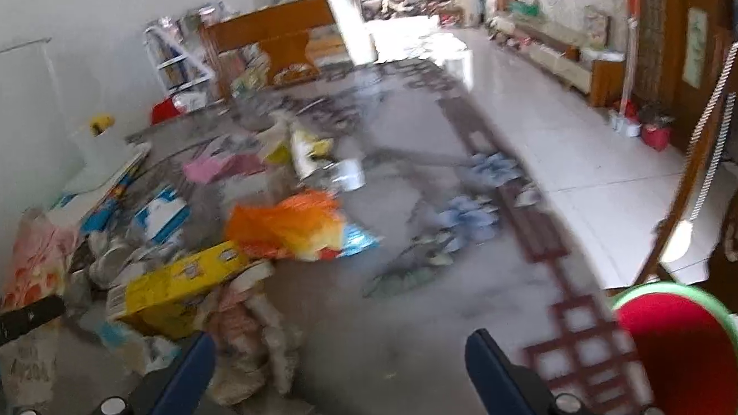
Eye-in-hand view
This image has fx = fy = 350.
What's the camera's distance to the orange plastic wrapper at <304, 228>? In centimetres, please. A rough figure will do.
~27 cm
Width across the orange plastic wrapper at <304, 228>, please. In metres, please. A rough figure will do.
~0.05 m
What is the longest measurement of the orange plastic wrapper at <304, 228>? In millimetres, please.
~97 mm
